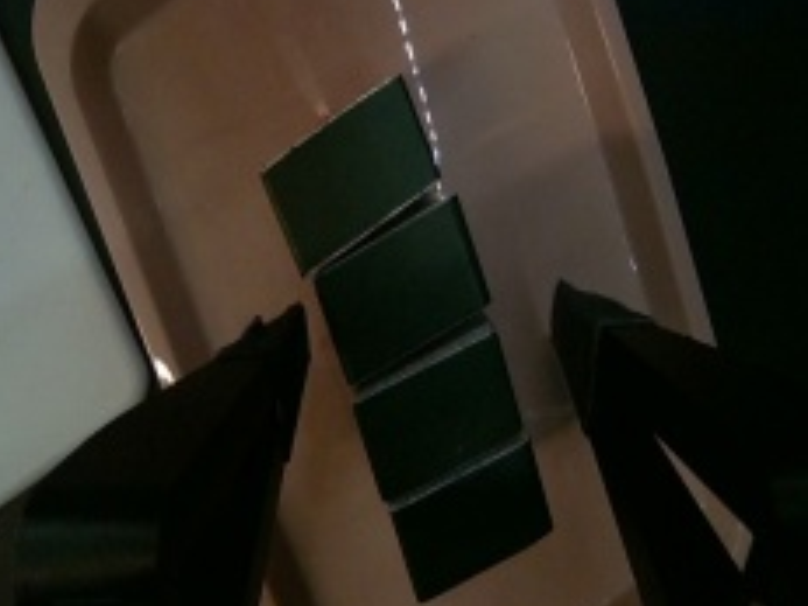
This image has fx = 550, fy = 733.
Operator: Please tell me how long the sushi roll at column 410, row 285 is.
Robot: 3.5 centimetres
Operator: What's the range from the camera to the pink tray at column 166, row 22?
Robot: 16.1 centimetres
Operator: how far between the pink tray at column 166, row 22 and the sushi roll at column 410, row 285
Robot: 9.8 centimetres
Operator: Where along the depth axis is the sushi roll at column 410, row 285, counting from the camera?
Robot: 12.6 centimetres
